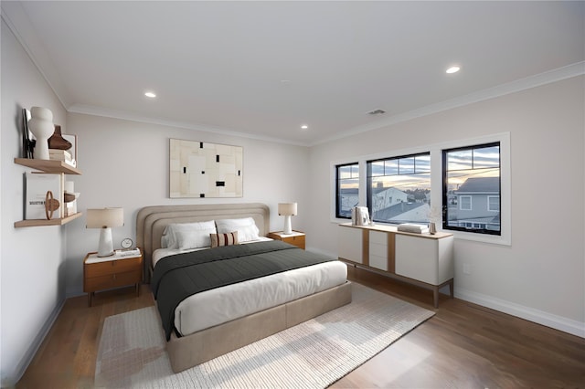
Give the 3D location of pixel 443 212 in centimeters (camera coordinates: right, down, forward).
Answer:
(210, 25, 348)

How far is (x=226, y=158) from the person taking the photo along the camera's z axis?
454 centimetres

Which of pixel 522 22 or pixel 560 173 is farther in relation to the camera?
pixel 560 173

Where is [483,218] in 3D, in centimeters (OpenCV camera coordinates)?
(239, 30, 313)

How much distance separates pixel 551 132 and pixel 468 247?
150cm

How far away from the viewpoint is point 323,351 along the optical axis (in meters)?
2.20

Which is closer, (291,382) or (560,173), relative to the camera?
(291,382)

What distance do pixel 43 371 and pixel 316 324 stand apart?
2.29m

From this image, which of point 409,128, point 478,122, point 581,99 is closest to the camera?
point 581,99

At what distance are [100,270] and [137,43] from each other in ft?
8.59

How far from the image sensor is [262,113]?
146 inches

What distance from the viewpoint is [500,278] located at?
2904 mm

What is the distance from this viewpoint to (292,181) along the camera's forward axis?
5496 mm

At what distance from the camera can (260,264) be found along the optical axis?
9.18ft

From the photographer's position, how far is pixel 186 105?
3385 mm

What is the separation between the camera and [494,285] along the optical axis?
2951 millimetres

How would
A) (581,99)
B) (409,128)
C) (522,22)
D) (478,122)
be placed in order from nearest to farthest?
(522,22) < (581,99) < (478,122) < (409,128)

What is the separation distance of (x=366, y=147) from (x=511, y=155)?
2053 mm

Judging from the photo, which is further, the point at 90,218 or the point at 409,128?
the point at 409,128

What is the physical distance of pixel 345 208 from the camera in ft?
16.8

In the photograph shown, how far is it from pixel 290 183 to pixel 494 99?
3610mm

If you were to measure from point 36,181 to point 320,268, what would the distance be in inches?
105

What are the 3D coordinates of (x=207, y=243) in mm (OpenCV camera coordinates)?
(-1258, 720, 3691)
